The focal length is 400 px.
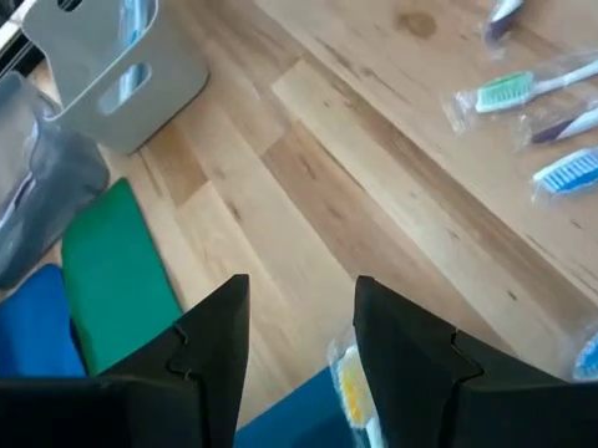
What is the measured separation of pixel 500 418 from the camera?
5.1 cm

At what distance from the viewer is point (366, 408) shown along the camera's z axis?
16.6cm

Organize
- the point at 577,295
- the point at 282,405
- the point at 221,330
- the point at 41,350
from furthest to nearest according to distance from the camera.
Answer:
the point at 41,350 > the point at 577,295 > the point at 282,405 > the point at 221,330

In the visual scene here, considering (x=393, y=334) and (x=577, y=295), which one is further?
(x=577, y=295)

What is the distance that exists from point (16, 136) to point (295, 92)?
0.402m

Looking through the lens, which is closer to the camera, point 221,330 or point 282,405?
point 221,330

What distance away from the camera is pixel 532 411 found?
0.151 ft

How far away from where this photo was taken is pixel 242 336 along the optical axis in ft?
0.287

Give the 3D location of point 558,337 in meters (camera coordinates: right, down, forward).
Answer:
(0.129, 0.057, 0.207)

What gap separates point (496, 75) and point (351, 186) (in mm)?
115

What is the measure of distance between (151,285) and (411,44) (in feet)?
0.902

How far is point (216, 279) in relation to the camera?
30.4 centimetres

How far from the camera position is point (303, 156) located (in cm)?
30.8

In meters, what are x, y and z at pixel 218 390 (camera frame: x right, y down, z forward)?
(-0.014, 0.028, 0.067)

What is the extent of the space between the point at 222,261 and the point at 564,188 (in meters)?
0.223

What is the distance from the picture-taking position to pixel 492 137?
10.00 inches

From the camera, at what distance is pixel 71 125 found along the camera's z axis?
0.334 metres
